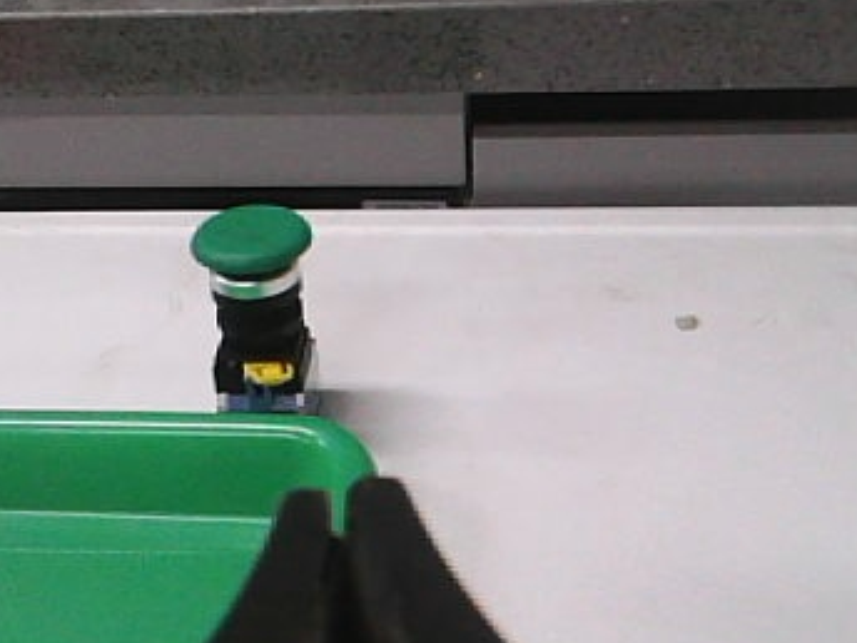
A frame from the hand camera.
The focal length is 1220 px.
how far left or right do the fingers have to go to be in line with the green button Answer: 31 mm to the left.
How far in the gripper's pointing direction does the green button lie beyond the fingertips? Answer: 263 mm.
